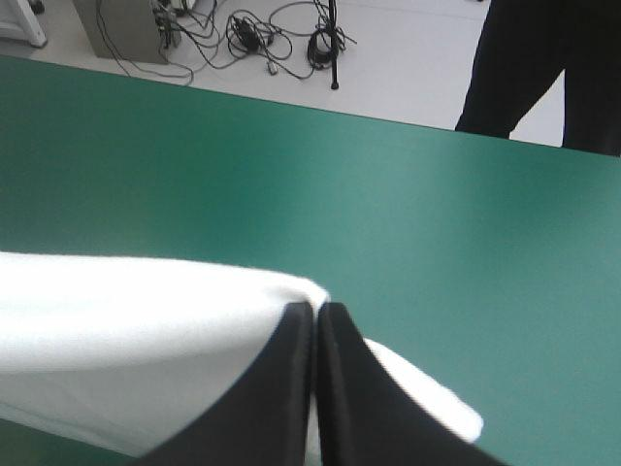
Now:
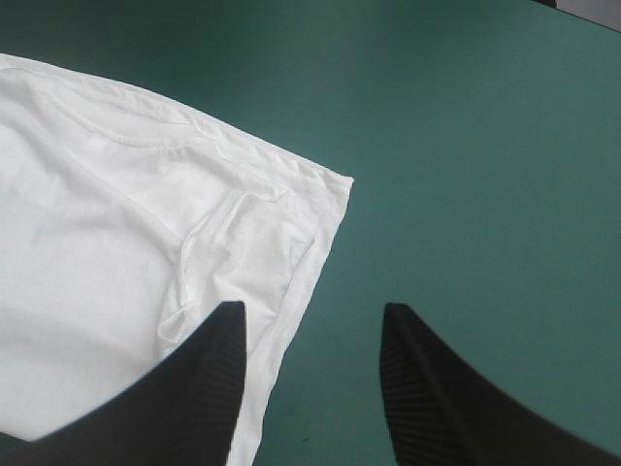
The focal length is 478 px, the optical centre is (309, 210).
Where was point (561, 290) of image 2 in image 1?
[583, 392]
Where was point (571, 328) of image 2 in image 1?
[600, 429]
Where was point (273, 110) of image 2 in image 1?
[298, 256]
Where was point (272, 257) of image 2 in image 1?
hidden
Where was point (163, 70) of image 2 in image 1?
[209, 237]
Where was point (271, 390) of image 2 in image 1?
out of view
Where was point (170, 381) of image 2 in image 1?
on the gripper
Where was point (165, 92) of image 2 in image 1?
[211, 254]
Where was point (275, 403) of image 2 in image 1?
out of view
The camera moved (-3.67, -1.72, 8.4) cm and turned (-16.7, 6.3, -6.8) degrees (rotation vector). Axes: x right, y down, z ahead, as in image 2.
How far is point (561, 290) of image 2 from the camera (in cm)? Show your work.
Same point in image 1: (583, 392)
Lens distortion: small
Corrected for the turn = (583, 392) rotated by (16.7, -6.3, 6.8) degrees = (489, 264)
Shift in x = 489 - 561 = -72 px
Pixels from centre = 489 - 309 = 180 px
Depth = (focal length * move right - pixels from centre * move ahead) / shift = (478 * (-3.67) - 180 * 8.4) / (-72) = (-1754.26 - 1512) / (-72) = -3266.26 / (-72) = 45.4 cm
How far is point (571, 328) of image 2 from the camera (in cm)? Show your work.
Same point in image 1: (600, 429)
Lens distortion: small
Corrected for the turn = (600, 429) rotated by (16.7, -6.3, 6.8) degrees = (495, 294)
Shift in x = 495 - 571 = -76 px
Pixels from centre = 495 - 309 = 186 px
Depth = (focal length * move right - pixels from centre * move ahead) / shift = (478 * (-3.67) - 186 * 8.4) / (-76) = (-1754.26 - 1562.4) / (-76) = -3316.66 / (-76) = 43.6 cm
